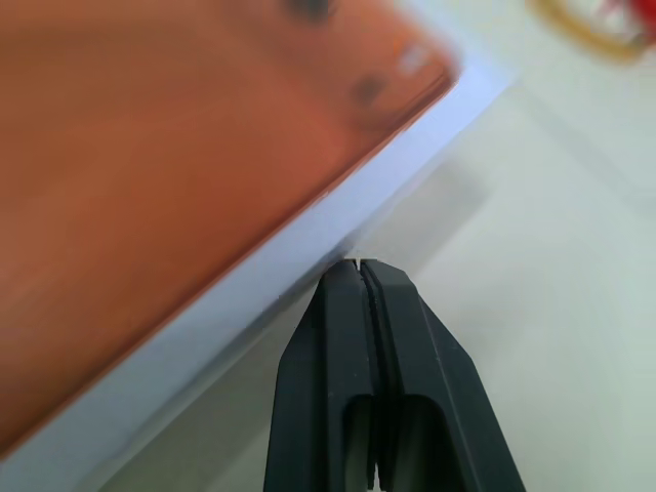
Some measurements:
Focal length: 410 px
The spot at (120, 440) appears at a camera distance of 0.064 m.
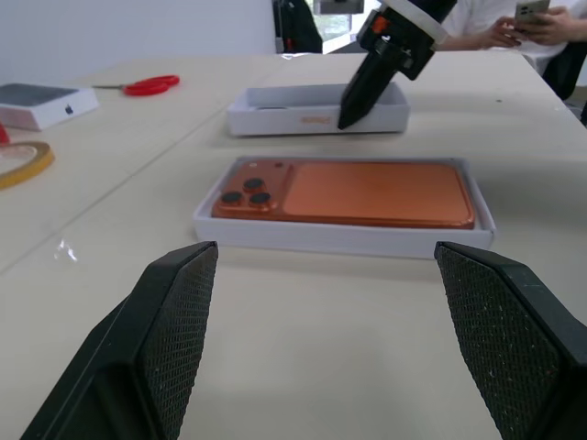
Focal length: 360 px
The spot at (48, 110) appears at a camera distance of 0.457 m.
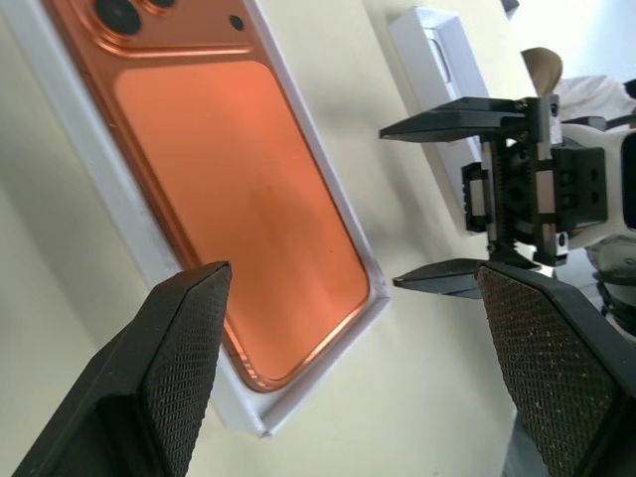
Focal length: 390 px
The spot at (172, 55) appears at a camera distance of 0.130 m.
